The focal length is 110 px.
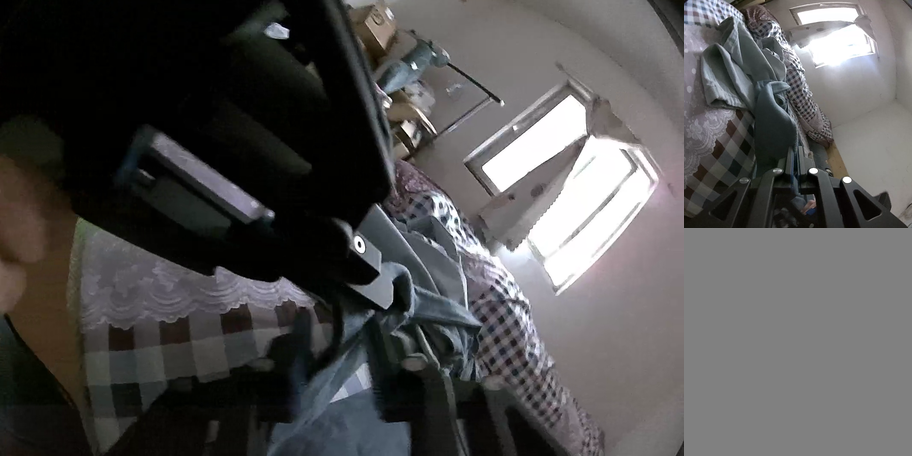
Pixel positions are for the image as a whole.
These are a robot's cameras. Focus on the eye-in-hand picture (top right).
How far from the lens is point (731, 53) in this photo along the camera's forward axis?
19.4 centimetres

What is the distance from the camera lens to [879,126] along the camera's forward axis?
1.559m

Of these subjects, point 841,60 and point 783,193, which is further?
point 841,60

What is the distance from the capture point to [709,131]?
0.113 meters

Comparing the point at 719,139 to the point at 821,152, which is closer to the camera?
the point at 719,139

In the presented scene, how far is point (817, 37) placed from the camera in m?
1.093

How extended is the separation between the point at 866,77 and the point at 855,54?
0.430 meters

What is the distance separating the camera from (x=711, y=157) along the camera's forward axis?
0.356 ft

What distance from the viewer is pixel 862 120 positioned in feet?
5.993

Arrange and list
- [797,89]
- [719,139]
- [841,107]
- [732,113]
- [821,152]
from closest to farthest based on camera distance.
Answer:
[719,139] < [732,113] < [797,89] < [821,152] < [841,107]

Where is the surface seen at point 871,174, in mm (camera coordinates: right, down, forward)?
(988, 779, 1028)

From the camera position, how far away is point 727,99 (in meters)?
0.150

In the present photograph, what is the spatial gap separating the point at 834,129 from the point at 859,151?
0.677 metres

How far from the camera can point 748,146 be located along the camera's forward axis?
19.2cm

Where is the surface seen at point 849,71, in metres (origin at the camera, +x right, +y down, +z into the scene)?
(0.794, -0.672, 1.438)

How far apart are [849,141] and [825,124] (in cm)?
61.5

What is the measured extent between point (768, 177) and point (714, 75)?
0.177 metres

